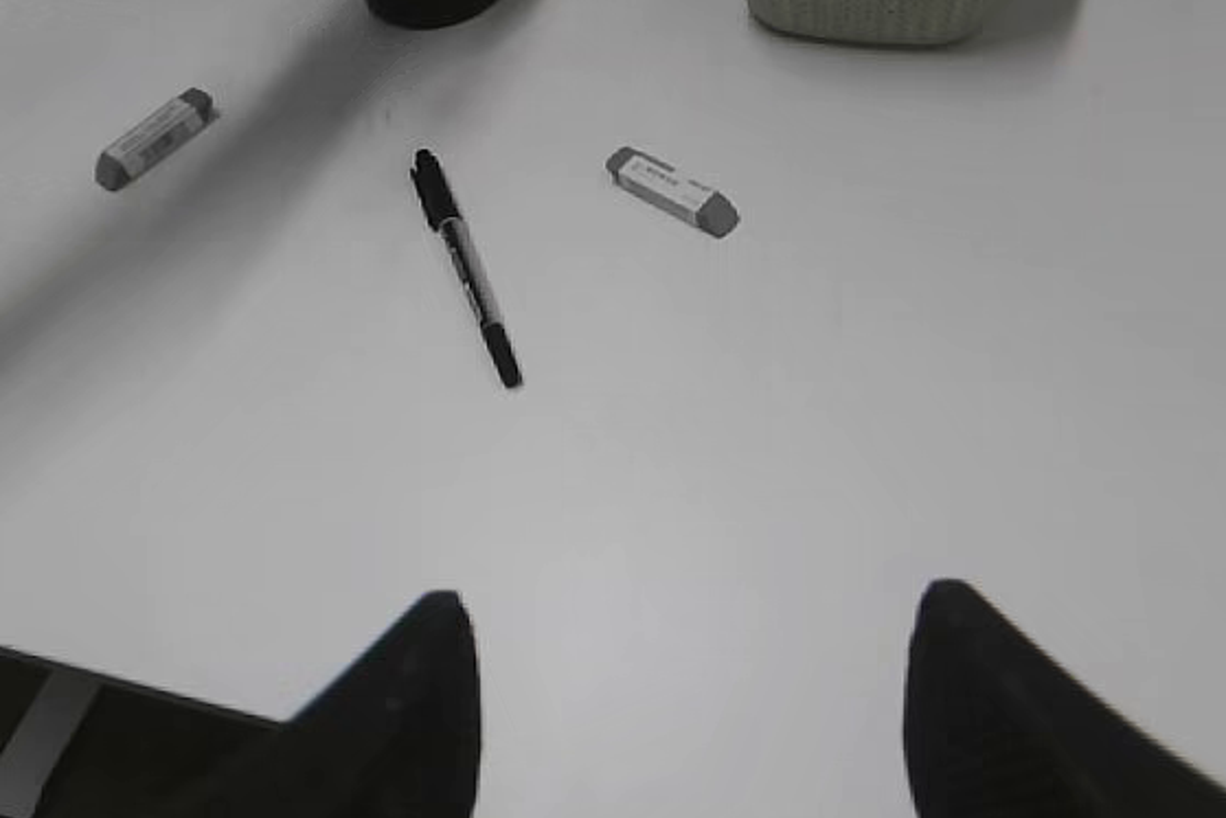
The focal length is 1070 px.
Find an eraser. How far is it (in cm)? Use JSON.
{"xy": [637, 169], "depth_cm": 47.1}
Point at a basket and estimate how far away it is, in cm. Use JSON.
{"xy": [873, 3], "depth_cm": 48.7}
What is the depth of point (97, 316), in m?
0.460
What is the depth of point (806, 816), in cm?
33.0
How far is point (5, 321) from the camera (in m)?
0.463
